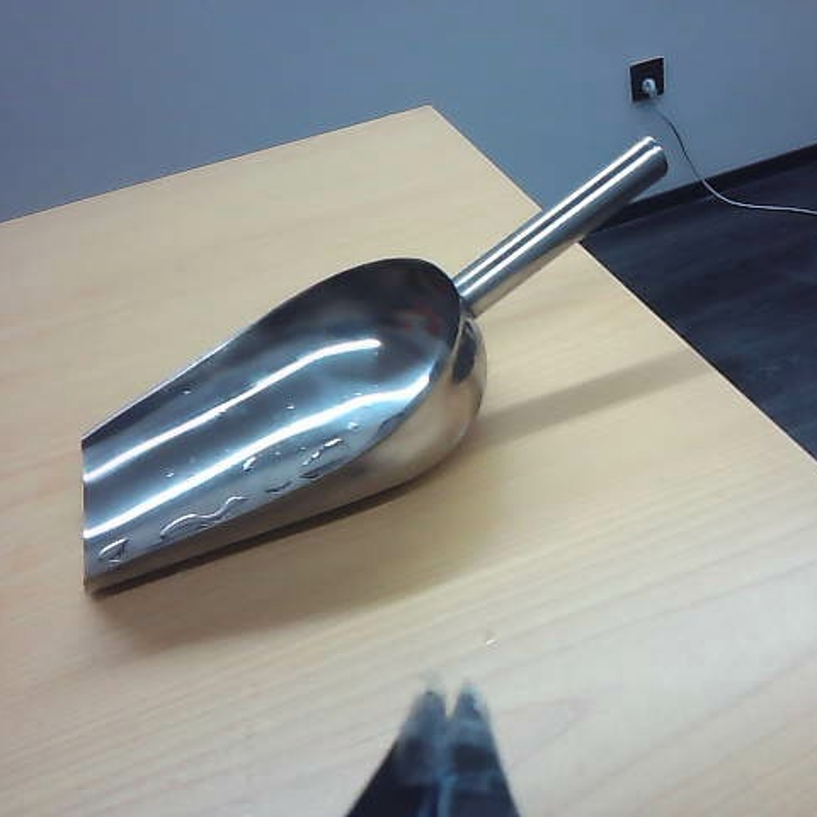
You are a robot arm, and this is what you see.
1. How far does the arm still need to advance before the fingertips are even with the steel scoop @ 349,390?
Roughly 0.209 metres.
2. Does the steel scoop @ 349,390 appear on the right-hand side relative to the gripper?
No.
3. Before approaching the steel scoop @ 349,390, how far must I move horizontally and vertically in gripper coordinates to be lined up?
0.067 metres to the left, then 0.078 metres down.
